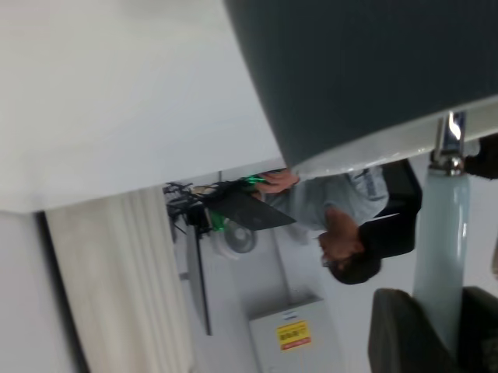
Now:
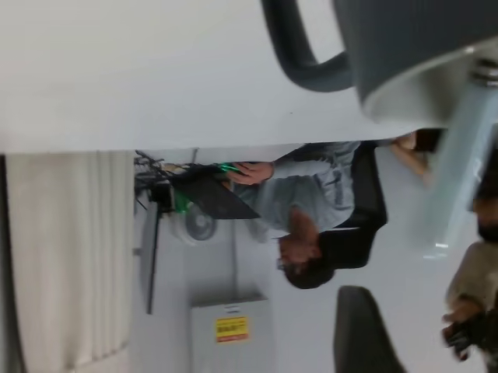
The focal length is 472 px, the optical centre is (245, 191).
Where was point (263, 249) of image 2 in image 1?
[307, 250]
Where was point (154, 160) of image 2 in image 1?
[183, 186]
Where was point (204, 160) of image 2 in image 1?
[230, 177]
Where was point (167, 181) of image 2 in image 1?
[200, 202]
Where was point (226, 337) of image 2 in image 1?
[290, 344]
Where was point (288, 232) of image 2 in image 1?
[326, 231]
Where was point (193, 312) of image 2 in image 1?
[252, 325]
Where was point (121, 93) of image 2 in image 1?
[136, 142]
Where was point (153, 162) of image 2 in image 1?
[183, 188]
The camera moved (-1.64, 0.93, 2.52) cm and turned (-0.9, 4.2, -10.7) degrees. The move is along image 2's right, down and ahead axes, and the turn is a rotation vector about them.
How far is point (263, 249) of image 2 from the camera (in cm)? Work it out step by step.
In image 1: (307, 250)
Lens distortion: small
Corrected for the turn = (307, 250) rotated by (0.9, -4.2, 10.7) degrees = (261, 249)
Disparity in x = 261 - 263 = -2 px, too small to triangulate
Estimated depth: about 318.6 cm
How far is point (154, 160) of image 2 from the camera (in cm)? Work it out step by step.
In image 1: (183, 186)
Lens distortion: small
Corrected for the turn = (183, 186) rotated by (0.9, -4.2, 10.7) degrees = (150, 164)
Disparity in x = 150 - 154 = -4 px, too small to triangulate
Estimated depth: about 132.3 cm
